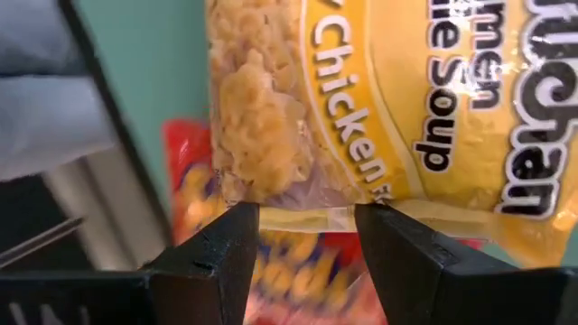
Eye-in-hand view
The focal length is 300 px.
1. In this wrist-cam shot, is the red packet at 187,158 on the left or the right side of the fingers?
left
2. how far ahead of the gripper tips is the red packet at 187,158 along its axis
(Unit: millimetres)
38
